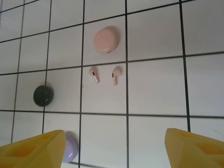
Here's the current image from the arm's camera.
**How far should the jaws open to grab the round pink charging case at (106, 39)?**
I'd put it at 2.2 in.

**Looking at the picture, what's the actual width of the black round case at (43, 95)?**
Approximately 1.9 in.

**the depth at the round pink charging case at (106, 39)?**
I'd estimate 10.6 in.

